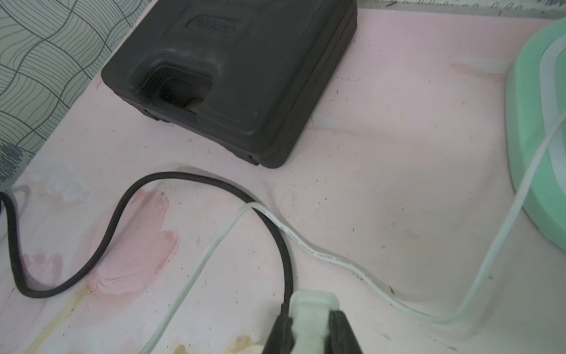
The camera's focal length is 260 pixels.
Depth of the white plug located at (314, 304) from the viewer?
94 mm
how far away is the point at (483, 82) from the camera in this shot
229 mm
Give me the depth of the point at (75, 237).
324 mm
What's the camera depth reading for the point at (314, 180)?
246 mm
